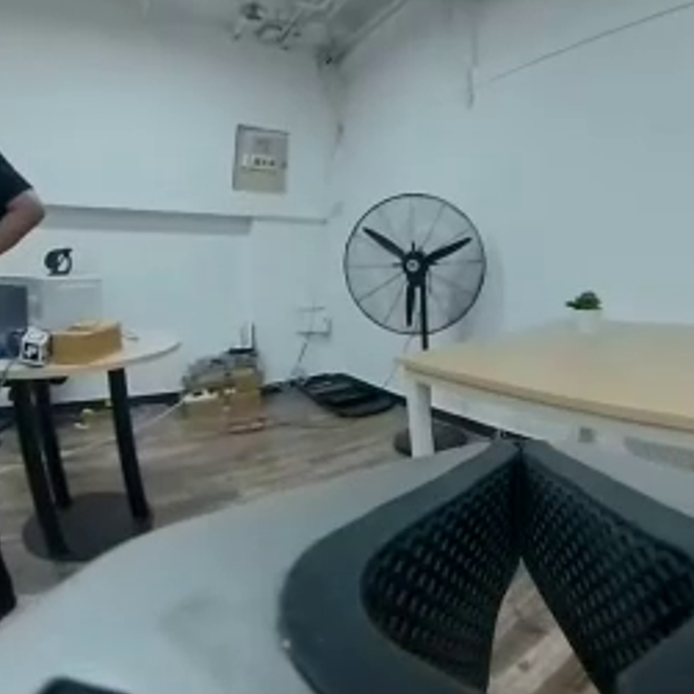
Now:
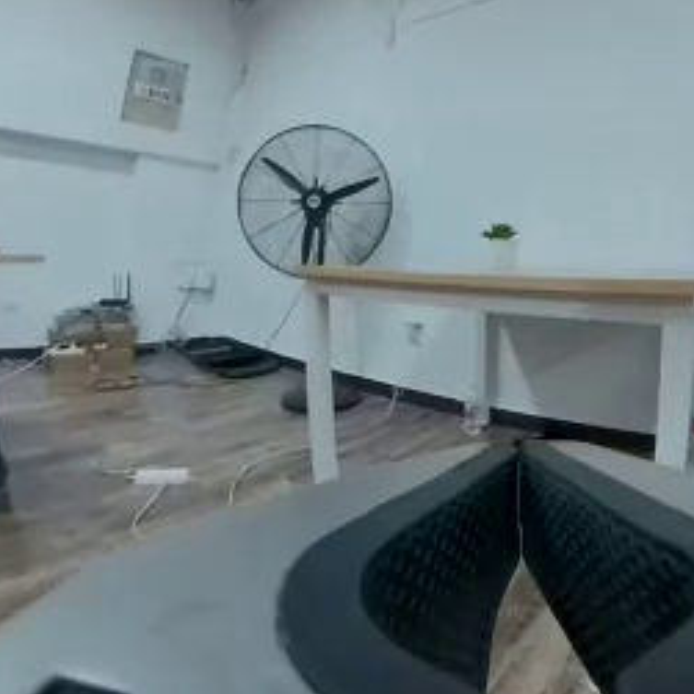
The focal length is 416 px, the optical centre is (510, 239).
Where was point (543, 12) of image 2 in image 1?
[613, 62]
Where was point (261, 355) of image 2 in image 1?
[376, 394]
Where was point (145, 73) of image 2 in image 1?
[249, 144]
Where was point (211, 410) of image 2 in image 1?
[333, 452]
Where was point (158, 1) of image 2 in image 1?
[252, 78]
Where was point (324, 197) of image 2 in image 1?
[422, 260]
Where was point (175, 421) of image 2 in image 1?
[301, 464]
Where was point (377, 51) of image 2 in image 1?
[458, 110]
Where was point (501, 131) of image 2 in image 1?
[584, 188]
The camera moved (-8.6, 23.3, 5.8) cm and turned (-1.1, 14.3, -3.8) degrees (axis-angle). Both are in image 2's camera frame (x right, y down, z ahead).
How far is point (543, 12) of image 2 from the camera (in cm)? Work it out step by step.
Match in image 1: (613, 62)
Lens distortion: too large to triangulate
Depth ≈ 183.5 cm
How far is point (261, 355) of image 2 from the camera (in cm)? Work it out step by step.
Match in image 1: (376, 394)
Lens distortion: too large to triangulate
Depth ≈ 260.7 cm
